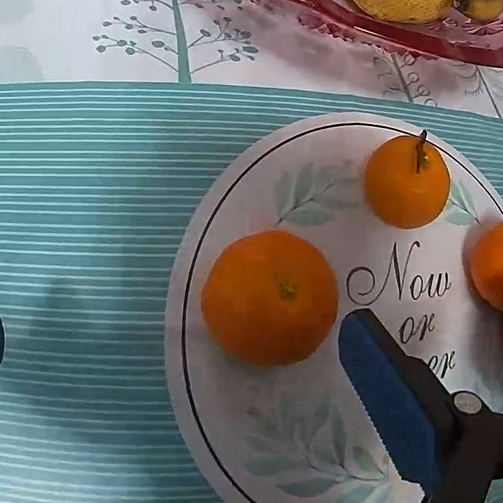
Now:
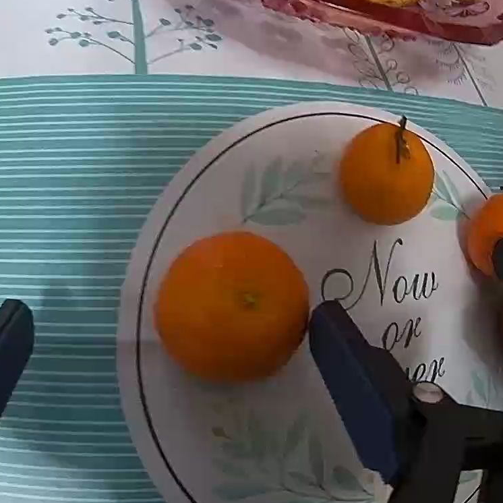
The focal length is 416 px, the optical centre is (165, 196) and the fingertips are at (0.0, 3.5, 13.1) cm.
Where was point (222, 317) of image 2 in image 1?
[261, 308]
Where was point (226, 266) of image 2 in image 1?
[265, 262]
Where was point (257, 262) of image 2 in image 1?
[293, 259]
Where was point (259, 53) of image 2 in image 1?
[292, 65]
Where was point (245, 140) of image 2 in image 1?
[281, 147]
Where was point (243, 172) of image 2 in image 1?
[279, 176]
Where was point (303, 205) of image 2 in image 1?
[332, 208]
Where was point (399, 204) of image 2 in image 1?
[418, 210]
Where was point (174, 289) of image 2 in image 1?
[218, 282]
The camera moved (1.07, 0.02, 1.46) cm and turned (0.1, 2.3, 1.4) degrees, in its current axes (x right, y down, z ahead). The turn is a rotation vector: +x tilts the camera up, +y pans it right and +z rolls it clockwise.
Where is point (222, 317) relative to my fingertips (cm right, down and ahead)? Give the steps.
Same point in image 1: (261, 308)
Lens distortion: too large to triangulate
Depth ≈ 10.5 cm
Right of the camera ≈ 1.5 cm
Down from the camera ≈ 3.2 cm
Offset = (right, down, depth) - fingertips = (1.5, 3.2, 10.5) - (0.0, 3.5, 13.1) = (1.5, -0.3, -2.6) cm
If I closed now, would that point be between the fingertips? yes
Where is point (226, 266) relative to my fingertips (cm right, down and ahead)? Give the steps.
Same point in image 1: (265, 262)
Lens distortion: too large to triangulate
Depth ≈ 11.1 cm
Right of the camera = (x - centre x) × depth / focal length = (226 - 165) × 11.1 / 416 = 1.6 cm
Down from the camera = (y - centre y) × depth / focal length = (266 - 196) × 11.1 / 416 = 1.9 cm
Offset = (right, down, depth) - fingertips = (1.6, 1.9, 11.1) - (0.0, 3.5, 13.1) = (1.6, -1.6, -2.0) cm
If I closed now, would that point be between the fingertips? no
